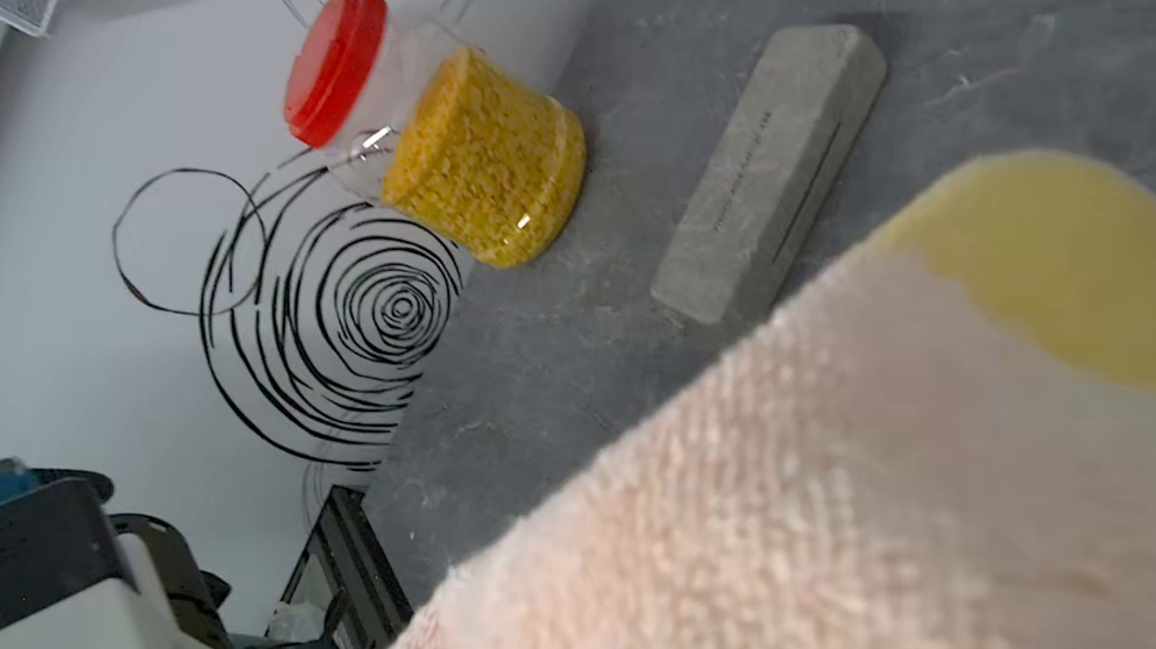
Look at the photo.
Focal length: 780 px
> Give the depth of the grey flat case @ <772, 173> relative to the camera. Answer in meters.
0.41
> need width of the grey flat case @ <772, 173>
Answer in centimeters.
7
